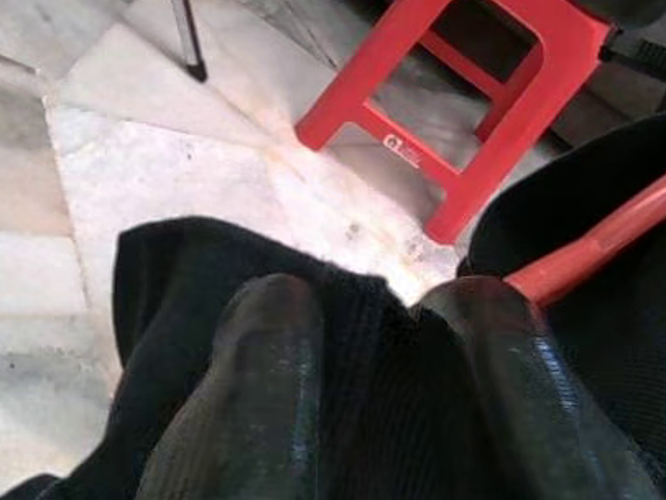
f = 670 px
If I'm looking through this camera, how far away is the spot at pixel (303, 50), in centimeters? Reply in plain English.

The spot at pixel (303, 50) sits 122.9 cm from the camera.

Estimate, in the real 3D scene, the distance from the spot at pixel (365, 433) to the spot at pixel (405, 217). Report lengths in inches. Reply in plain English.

The estimated distance from the spot at pixel (405, 217) to the spot at pixel (365, 433) is 40.6 in.

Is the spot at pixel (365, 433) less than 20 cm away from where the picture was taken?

Yes

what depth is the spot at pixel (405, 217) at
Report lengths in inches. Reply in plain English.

The estimated depth of the spot at pixel (405, 217) from the camera is 44.0 in.

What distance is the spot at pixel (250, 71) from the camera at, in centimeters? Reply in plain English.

The z-distance from the camera to the spot at pixel (250, 71) is 113.1 cm.

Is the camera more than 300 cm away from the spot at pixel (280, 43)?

No

